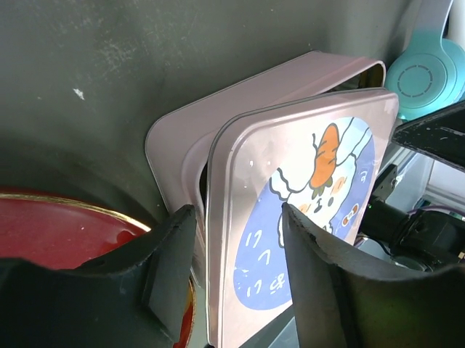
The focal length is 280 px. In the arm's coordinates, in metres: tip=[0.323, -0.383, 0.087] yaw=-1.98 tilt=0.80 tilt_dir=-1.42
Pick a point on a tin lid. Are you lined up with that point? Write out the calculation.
Tin lid: pixel (309, 154)
Where the gripper would land, going straight down: (238, 210)
Gap right in the image ~ 0.056 m
Gap up in the image ~ 0.017 m
Image right, in the arm's axes = (cos(yaw), sin(yaw)) = (cos(-1.98), sin(-1.98)) = (-0.398, -0.917)
Image up, in the arm's axes = (-sin(yaw), cos(yaw)) = (0.917, -0.398)
Move = gap right * image right + gap up * image up = 0.056 * (-0.398, -0.917) + 0.017 * (0.917, -0.398) = (-0.007, -0.058) m
Target = tip + move = (0.323, -0.383) + (-0.007, -0.058) = (0.316, -0.441) m
Length of the move = sqrt((-0.007)**2 + (-0.058)**2) = 0.058 m
Lined up (within 0.02 m)? 0.058 >= 0.02, so no
